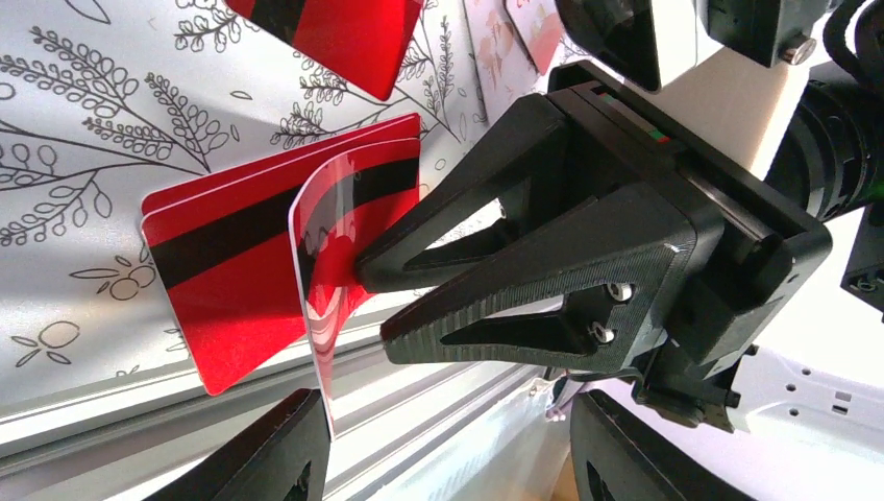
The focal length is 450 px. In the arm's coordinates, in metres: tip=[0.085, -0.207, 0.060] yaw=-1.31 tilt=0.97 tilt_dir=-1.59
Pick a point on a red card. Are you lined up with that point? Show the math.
Red card: pixel (216, 235)
Spot straight below the gripper: (276, 300)
Gap right in the image ≈ -0.008 m
Gap up in the image ≈ 0.027 m
Image right, in the arm's axes = (cos(yaw), sin(yaw)) = (cos(-1.31), sin(-1.31)) = (0.258, -0.966)
Image up, in the arm's axes = (-sin(yaw), cos(yaw)) = (0.966, 0.258)
Move = gap right · image right + gap up · image up = -0.008 · (0.258, -0.966) + 0.027 · (0.966, 0.258) = (0.024, 0.015) m
Goal = tip + move = (0.085, -0.207) + (0.024, 0.015) = (0.109, -0.192) m
Length of the move = √(0.024² + 0.015²) = 0.028 m
Lined up (within 0.02 m)? 0.028 ≥ 0.02, so no
